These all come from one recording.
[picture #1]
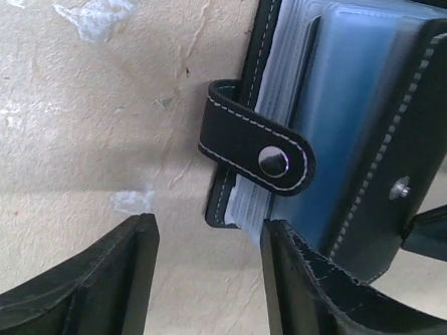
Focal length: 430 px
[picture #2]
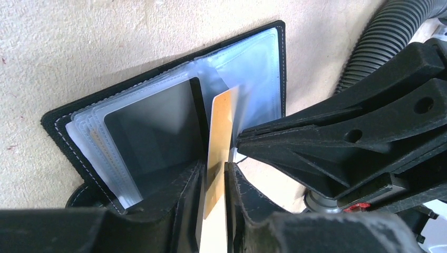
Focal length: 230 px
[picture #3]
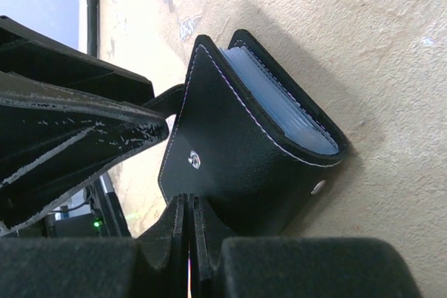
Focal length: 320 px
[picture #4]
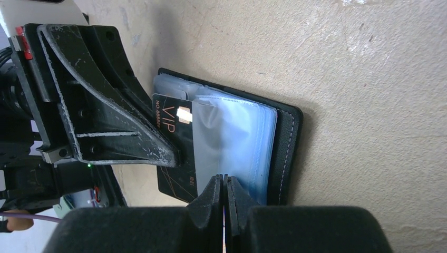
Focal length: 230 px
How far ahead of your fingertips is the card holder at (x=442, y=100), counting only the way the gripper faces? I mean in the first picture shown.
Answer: 0.022 m
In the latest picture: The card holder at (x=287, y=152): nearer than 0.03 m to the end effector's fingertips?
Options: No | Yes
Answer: No
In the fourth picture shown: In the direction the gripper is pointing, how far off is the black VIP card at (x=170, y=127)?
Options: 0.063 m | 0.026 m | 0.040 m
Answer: 0.040 m
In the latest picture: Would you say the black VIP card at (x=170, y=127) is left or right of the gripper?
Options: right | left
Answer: left
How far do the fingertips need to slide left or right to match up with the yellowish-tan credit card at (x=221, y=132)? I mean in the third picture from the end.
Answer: Right by 0.004 m
